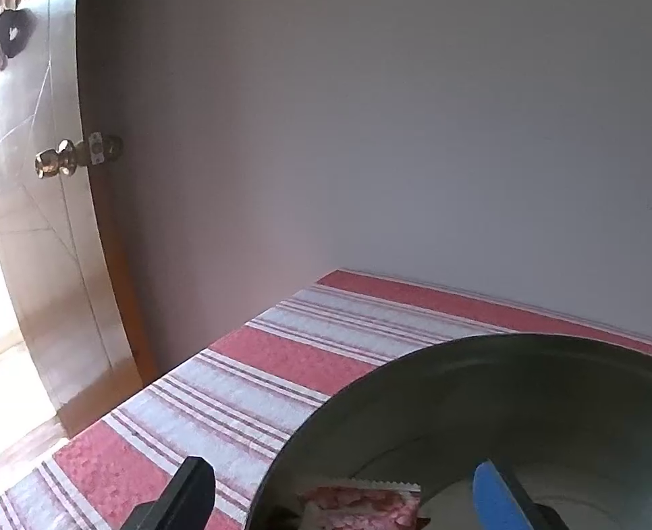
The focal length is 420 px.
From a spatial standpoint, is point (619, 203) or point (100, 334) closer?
point (619, 203)

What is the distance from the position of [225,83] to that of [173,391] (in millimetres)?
441

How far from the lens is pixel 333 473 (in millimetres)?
165

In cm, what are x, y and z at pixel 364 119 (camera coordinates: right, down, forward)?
(4.2, -16.9, 46.0)

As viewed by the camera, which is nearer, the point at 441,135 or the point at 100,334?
the point at 441,135

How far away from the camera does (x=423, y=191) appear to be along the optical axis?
0.449m

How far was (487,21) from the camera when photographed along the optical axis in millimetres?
347

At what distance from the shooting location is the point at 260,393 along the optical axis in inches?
11.57

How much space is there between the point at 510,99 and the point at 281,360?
33.0cm

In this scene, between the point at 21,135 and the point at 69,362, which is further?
the point at 69,362

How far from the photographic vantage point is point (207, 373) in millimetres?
324

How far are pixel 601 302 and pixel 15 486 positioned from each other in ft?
1.779

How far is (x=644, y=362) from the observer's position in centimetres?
18.2

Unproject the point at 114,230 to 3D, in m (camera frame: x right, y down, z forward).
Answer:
(-0.364, -0.074, 0.659)

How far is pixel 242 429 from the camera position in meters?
0.254

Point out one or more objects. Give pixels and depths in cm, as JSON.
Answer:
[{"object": "plain pale wall", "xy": [440, 125], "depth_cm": 41.4}, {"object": "wooden door", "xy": [67, 265], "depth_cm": 73.0}, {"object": "brass knob", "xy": [57, 160], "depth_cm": 57.4}, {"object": "metal bowl", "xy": [596, 387], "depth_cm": 20.0}, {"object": "red-and-white striped tablecloth", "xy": [229, 400], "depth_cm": 28.8}]

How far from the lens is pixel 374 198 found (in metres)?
0.487

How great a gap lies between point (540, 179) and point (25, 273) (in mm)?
1137
